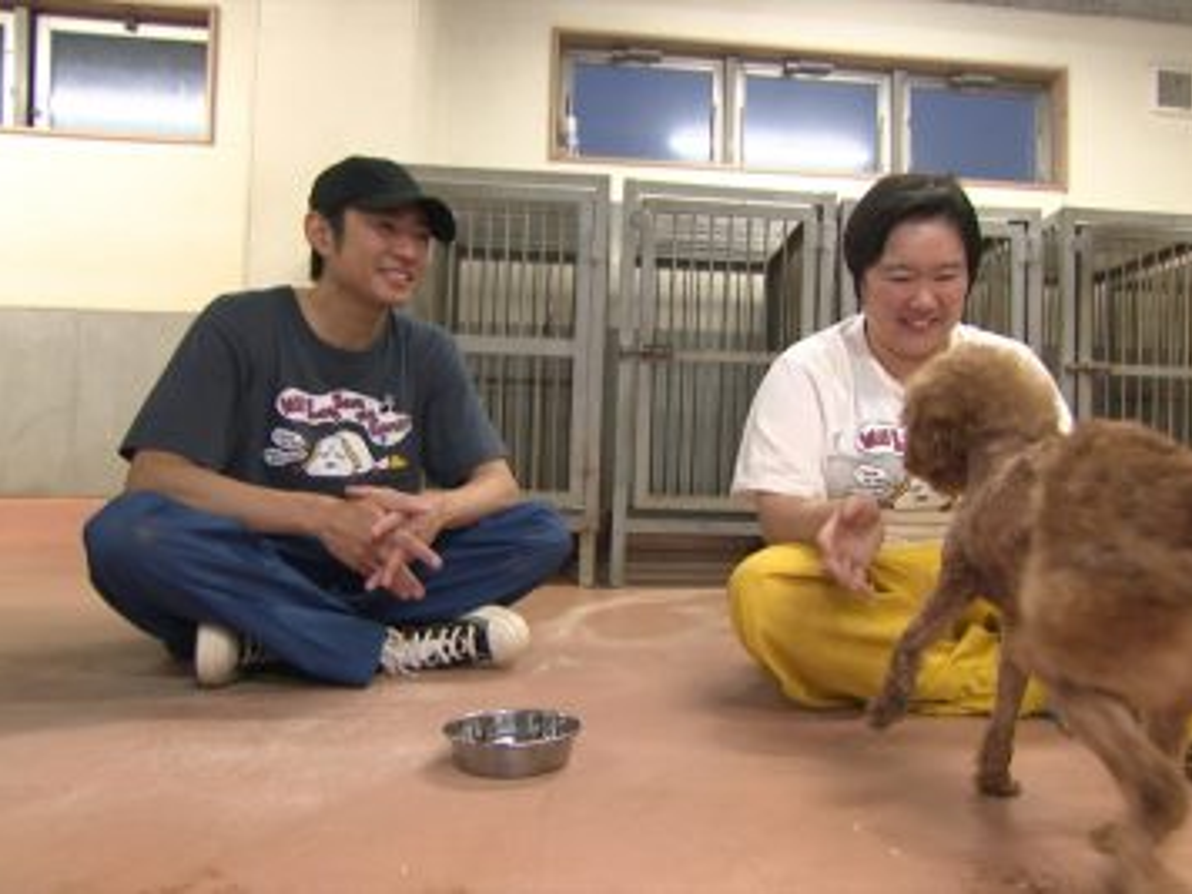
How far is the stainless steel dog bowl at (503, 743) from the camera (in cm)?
146.8
